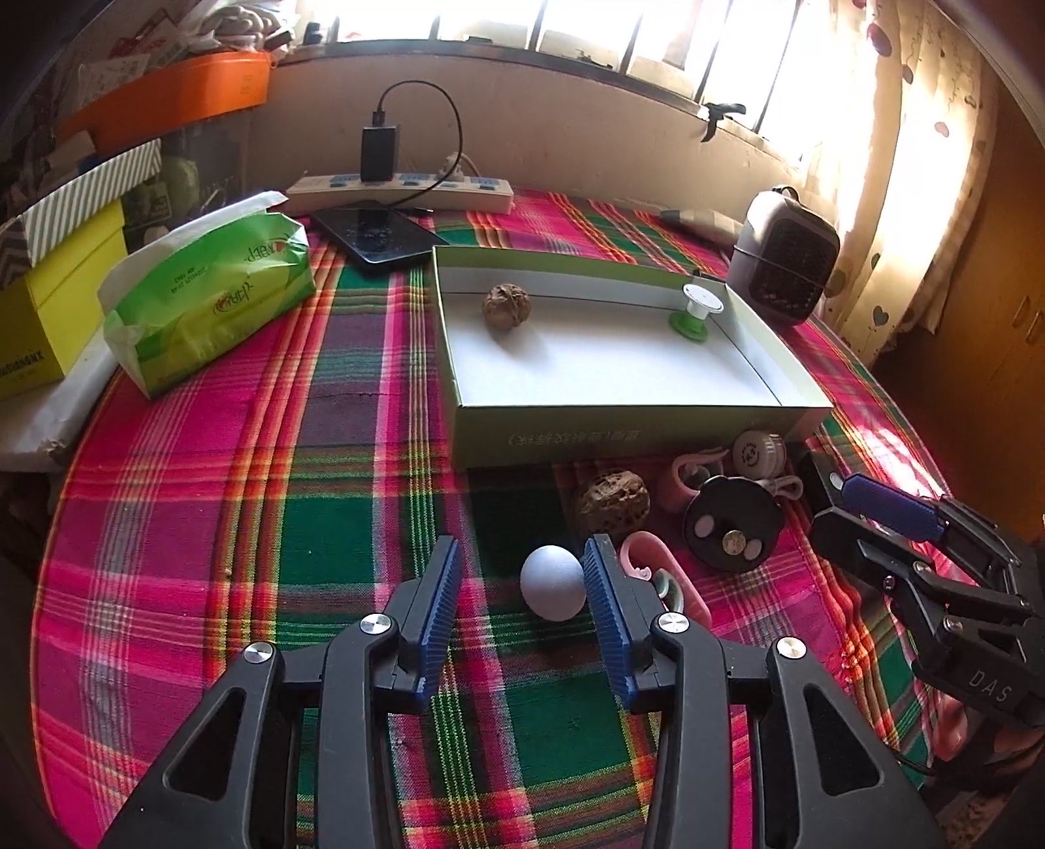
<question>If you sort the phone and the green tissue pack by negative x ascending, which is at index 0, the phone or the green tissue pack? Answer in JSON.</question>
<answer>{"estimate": "the phone"}</answer>
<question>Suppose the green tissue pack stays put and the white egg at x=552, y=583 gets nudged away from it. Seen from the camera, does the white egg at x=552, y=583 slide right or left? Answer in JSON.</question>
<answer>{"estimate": "right"}</answer>
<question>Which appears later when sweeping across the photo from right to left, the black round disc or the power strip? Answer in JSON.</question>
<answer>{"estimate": "the power strip"}</answer>
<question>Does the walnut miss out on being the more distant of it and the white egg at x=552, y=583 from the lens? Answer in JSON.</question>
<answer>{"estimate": "no"}</answer>
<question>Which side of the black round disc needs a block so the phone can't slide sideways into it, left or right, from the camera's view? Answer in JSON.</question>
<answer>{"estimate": "left"}</answer>
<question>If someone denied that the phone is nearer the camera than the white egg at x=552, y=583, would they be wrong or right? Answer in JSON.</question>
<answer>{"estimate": "right"}</answer>
